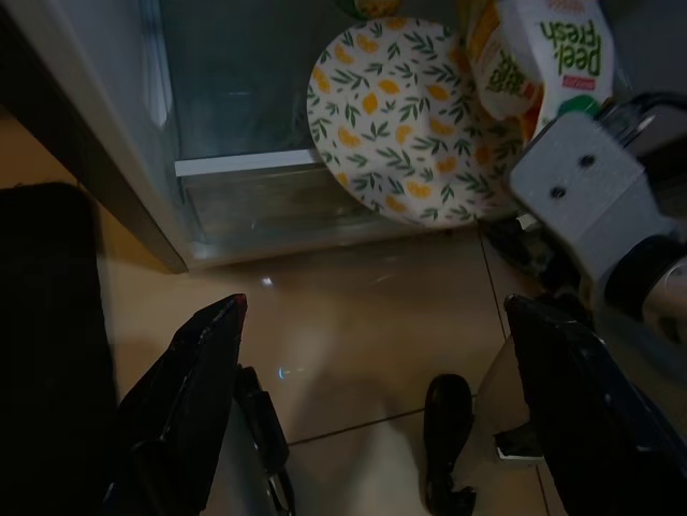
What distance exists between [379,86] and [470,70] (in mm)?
63

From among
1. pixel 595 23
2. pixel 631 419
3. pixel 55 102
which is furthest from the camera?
pixel 595 23

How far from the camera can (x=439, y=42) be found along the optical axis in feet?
0.92

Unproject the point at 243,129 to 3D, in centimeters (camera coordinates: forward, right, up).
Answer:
(38.3, -8.9, 11.8)

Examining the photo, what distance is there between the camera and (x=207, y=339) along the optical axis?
82mm

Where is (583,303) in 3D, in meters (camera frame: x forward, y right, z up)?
(0.191, 0.109, -0.019)

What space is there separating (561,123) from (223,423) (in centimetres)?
14.6

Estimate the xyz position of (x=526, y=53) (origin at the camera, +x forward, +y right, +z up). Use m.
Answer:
(0.214, 0.093, 0.105)

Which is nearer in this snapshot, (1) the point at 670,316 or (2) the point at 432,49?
(1) the point at 670,316

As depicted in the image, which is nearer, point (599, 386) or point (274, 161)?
point (599, 386)

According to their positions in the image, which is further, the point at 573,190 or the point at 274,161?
the point at 274,161

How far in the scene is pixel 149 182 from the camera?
0.682 ft

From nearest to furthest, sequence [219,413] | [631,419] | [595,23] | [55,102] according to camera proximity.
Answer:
1. [631,419]
2. [219,413]
3. [55,102]
4. [595,23]

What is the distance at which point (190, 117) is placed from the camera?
37.5 cm

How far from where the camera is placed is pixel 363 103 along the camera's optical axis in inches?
10.32

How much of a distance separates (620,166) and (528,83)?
86 mm

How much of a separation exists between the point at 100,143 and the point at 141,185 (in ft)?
0.15

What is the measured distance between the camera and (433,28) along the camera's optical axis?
0.919ft

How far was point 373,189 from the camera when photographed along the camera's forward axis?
0.25 meters

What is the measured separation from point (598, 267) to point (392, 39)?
193 mm

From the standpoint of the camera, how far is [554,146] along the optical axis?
0.15 metres

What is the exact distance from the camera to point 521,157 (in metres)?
0.15

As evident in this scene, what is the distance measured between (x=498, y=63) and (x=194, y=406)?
23.2 centimetres
